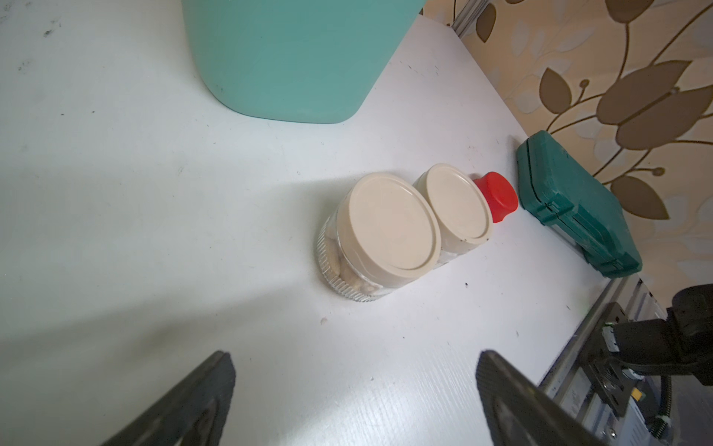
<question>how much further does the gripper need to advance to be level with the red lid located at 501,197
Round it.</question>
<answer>27 centimeters.</answer>
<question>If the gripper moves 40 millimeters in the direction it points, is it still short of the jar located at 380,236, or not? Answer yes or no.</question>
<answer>Yes.</answer>
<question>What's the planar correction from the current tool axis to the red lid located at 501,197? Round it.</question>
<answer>21 centimeters right and 4 centimeters down.</answer>
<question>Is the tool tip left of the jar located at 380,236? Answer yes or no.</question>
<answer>Yes.</answer>
